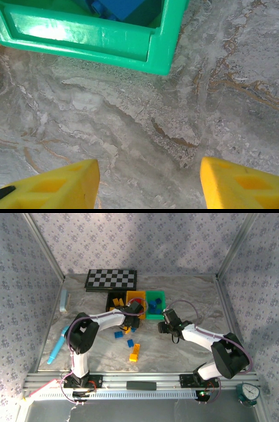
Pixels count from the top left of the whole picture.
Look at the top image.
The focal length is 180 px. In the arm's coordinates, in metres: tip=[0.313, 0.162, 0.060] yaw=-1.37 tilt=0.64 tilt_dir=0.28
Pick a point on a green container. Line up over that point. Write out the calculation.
Green container: at (92, 37)
Spot straight below the gripper: (153, 156)
Gap right in the image ≈ -0.033 m
Gap up in the image ≈ 0.076 m
Image right, in the arm's axes = (cos(yaw), sin(yaw)) = (cos(-1.37), sin(-1.37)) = (0.199, -0.980)
Image up, in the arm's axes = (-sin(yaw), cos(yaw)) = (0.980, 0.199)
Move = gap right × image right + gap up × image up = -0.033 × (0.199, -0.980) + 0.076 × (0.980, 0.199) = (0.068, 0.047) m
Target = tip + move = (0.313, 0.162) + (0.068, 0.047) = (0.381, 0.209) m
Distance to move = √(0.068² + 0.047²) = 0.083 m
Lined up before moving (within 0.02 m)? 0.083 ≥ 0.02, so no
